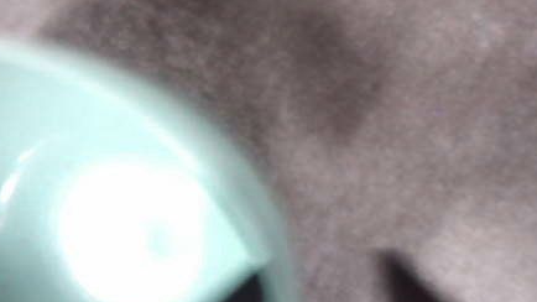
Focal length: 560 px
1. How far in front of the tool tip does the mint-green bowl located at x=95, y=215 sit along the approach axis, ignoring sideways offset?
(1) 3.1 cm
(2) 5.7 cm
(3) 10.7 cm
1
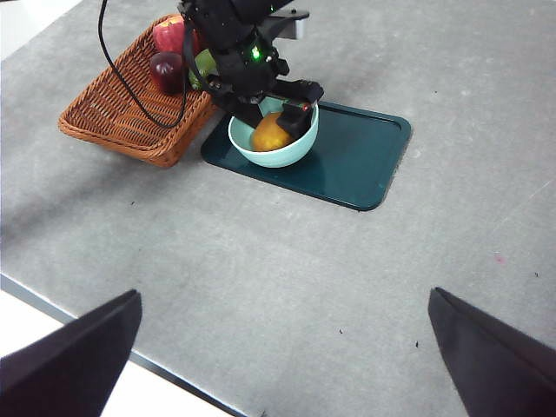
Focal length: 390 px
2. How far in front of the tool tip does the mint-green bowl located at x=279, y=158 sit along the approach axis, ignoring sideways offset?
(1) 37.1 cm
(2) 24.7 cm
1
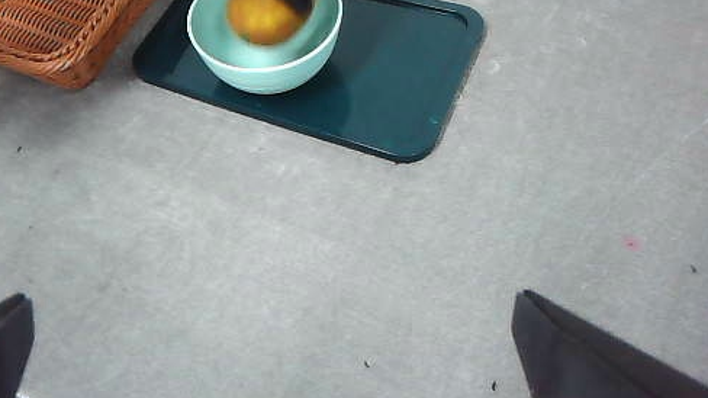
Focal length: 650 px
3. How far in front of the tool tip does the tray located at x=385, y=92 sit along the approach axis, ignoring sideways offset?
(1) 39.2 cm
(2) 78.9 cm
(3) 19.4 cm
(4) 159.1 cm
1
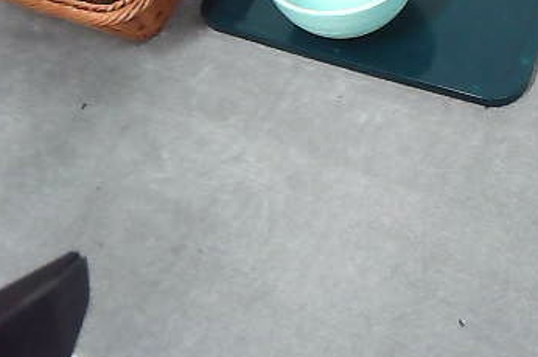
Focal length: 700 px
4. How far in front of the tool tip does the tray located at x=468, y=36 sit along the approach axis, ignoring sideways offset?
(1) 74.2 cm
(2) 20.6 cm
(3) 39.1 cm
3
